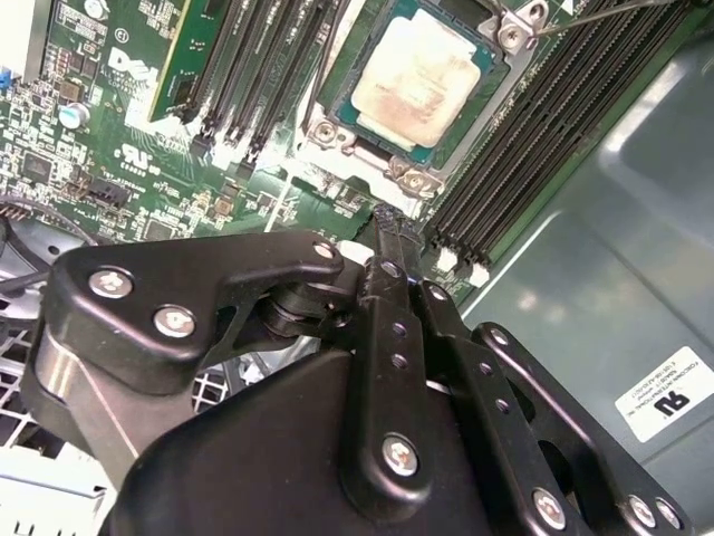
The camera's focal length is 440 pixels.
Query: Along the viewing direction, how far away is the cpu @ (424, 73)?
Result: It's roughly 7.0 in from the lens.
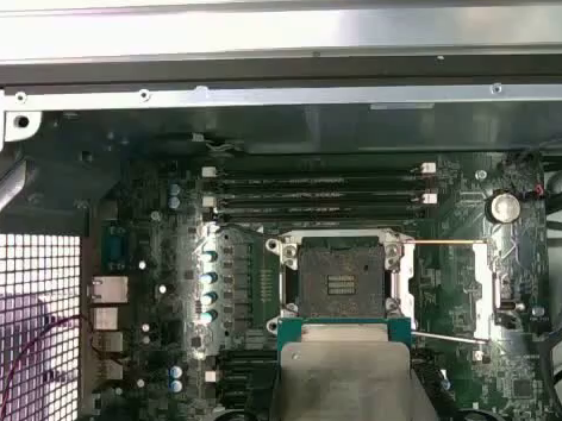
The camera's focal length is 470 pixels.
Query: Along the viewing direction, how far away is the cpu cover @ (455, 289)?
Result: It's roughly 12.4 in from the lens.
